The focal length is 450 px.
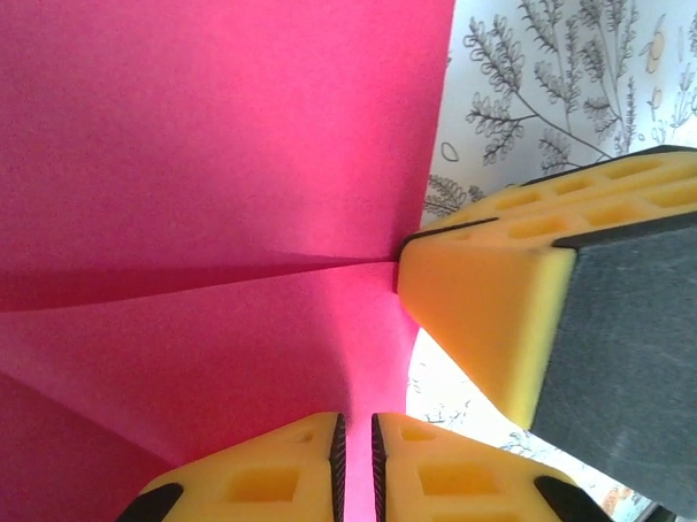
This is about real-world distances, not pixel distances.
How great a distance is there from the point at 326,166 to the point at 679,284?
6.1 centimetres

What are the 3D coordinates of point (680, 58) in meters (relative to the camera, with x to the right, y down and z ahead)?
(0.131, -0.080, 0.175)

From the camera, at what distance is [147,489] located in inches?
2.45

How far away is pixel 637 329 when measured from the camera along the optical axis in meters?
0.069

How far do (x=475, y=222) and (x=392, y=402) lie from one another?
5.0 centimetres

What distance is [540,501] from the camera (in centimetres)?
5.7

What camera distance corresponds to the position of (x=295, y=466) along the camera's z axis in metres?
0.068

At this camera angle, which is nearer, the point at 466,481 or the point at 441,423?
the point at 466,481

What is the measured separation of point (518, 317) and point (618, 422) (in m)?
0.025

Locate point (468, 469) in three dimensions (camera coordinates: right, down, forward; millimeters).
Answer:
(19, 32, 69)

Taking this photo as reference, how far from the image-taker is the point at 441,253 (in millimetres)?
89

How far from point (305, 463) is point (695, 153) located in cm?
9.6

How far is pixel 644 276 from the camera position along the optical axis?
2.59 inches

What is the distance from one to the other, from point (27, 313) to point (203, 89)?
4.0 cm

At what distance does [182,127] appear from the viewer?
2.66 inches

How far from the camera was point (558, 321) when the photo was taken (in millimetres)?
71

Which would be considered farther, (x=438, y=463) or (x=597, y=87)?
(x=597, y=87)

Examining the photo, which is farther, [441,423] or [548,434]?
[441,423]

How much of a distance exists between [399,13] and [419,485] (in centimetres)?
8.4

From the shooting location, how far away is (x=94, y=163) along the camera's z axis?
0.202 ft

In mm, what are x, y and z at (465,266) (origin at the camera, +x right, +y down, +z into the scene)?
(22, 1, 83)
